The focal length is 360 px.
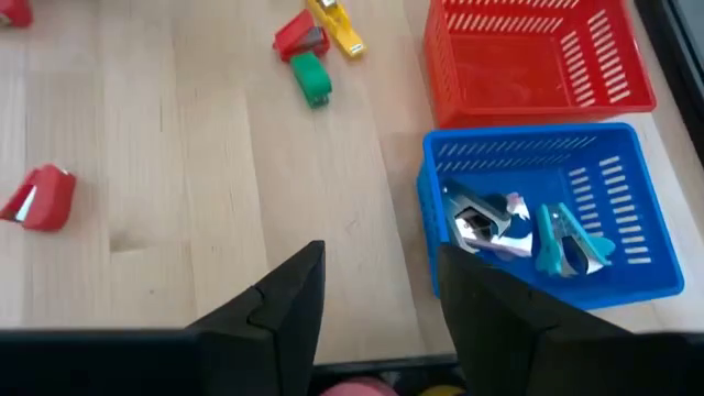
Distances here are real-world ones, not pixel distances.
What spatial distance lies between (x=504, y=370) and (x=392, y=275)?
0.179 metres

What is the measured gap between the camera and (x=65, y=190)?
21.6 cm

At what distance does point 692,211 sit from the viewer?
11.83 inches

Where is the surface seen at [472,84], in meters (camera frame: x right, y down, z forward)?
(0.102, -0.093, 0.293)

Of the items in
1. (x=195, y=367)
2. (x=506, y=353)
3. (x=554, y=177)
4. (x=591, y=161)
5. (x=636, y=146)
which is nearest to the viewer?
(x=195, y=367)

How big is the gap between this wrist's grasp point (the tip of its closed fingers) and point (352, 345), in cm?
14.5

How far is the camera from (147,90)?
24.9 cm

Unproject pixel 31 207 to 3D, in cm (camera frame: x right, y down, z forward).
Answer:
(-18.5, 0.6, 20.5)

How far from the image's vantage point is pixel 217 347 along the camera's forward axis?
3.8 centimetres

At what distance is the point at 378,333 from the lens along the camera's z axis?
0.772ft

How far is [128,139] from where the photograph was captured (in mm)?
239

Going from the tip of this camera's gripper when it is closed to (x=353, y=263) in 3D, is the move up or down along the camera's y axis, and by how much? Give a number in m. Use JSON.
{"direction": "down", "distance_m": 0.027}

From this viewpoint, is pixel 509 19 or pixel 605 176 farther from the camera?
pixel 509 19

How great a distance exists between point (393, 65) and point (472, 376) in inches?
9.91

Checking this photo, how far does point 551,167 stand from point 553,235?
6.2 centimetres

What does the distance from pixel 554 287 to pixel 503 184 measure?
82 mm

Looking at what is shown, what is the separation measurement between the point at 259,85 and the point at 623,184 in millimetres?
267

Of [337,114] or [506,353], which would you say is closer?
[506,353]

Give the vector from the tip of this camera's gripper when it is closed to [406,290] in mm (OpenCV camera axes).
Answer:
(29, 46, 136)

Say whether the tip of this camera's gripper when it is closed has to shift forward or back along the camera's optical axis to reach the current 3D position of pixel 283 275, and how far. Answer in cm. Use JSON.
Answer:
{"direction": "back", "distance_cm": 3.0}

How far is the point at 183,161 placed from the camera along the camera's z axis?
0.241 metres

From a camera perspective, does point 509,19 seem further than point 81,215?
Yes

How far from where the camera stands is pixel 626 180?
0.240m

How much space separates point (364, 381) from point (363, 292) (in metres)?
0.054

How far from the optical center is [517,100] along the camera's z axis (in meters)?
0.297

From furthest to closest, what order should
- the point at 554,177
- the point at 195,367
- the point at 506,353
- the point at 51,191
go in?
1. the point at 554,177
2. the point at 51,191
3. the point at 506,353
4. the point at 195,367

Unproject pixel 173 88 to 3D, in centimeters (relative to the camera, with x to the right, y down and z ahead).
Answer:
(-12.5, -7.7, 25.2)
